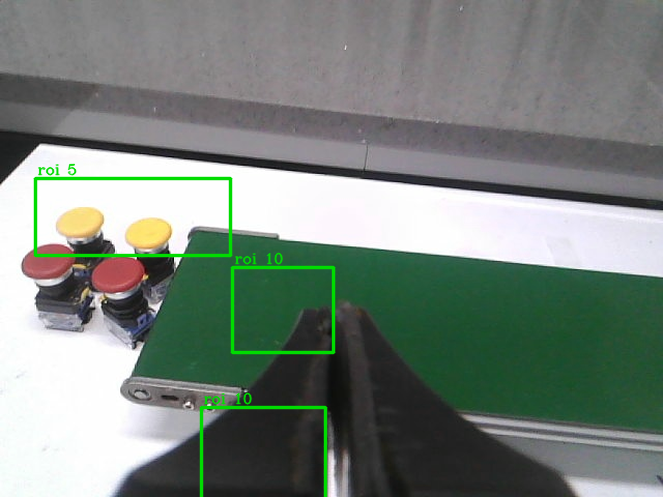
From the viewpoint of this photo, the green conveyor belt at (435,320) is 393 mm away.
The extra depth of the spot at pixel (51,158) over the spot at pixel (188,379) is 290 mm.
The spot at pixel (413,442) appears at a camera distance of 66 mm.
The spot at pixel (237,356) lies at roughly 355 mm from the camera.
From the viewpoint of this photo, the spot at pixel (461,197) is 624 mm away.
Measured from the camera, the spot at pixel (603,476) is 380 mm away.
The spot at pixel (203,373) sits 343 mm from the camera.
